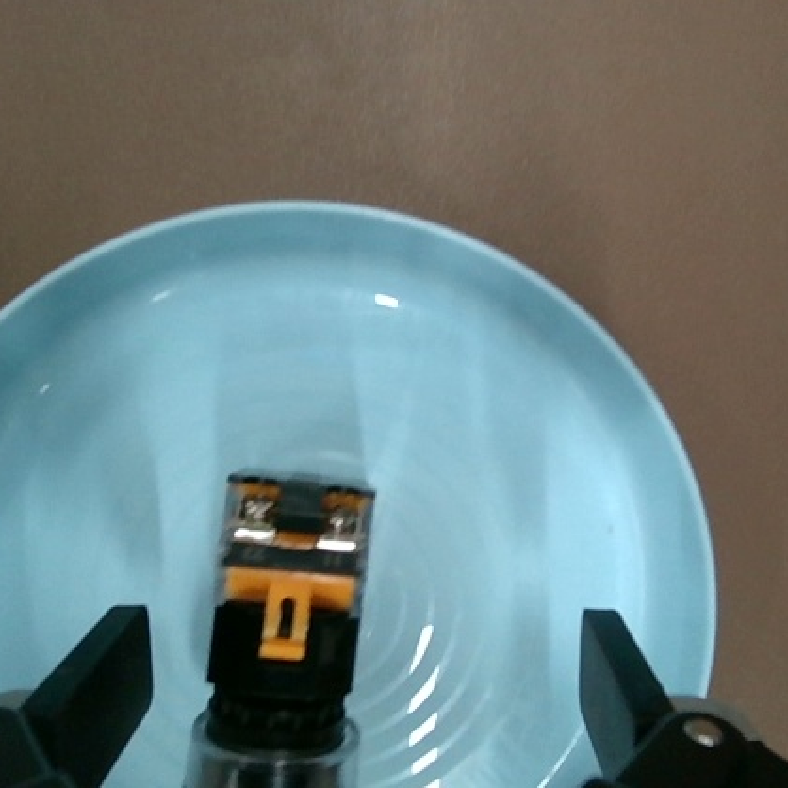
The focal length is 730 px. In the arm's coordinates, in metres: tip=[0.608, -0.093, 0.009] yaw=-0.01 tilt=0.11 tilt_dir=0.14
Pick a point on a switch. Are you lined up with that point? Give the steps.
Switch: pixel (289, 640)
Spot straight below the gripper: (363, 630)
Error right in the image ≈ -0.015 m
Error up in the image ≈ 0.013 m
Image right, in the arm's axes = (cos(yaw), sin(yaw)) = (cos(-0.01), sin(-0.01)) = (1.000, -0.010)
Image up, in the arm's axes = (-sin(yaw), cos(yaw)) = (0.010, 1.000)
Move = error right * image right + error up * image up = -0.015 * (1.000, -0.010) + 0.013 * (0.010, 1.000) = (-0.015, 0.013) m
Goal = tip + move = (0.608, -0.093) + (-0.015, 0.013) = (0.593, -0.080) m
Distance to move = sqrt((-0.015)^2 + 0.013^2) = 0.01985 m
Lined up (within 0.02 m)? 0.01985 < 0.02, so yes
